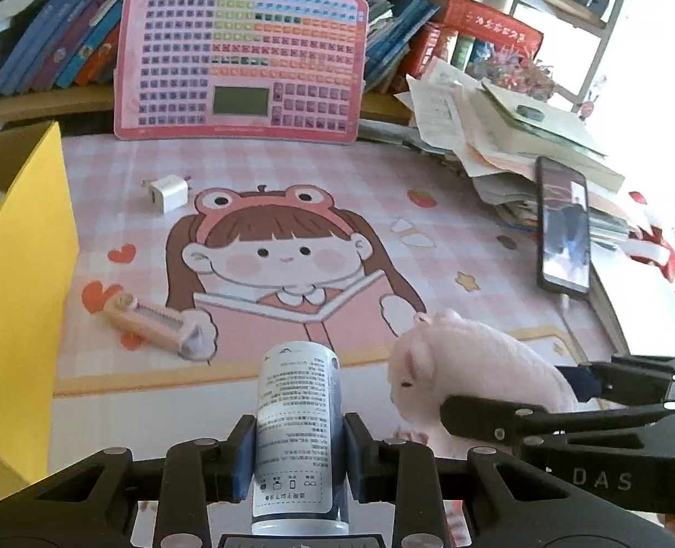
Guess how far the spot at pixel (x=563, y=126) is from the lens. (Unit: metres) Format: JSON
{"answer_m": 0.486}

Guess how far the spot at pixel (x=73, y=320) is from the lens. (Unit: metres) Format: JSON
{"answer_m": 0.246}

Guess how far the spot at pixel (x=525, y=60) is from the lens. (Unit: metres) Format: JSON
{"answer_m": 0.617}

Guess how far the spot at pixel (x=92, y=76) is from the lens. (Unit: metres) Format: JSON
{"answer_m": 0.456}

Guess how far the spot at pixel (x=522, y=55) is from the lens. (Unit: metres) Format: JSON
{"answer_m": 0.619}

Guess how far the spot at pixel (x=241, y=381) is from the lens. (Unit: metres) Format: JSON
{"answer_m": 0.249}

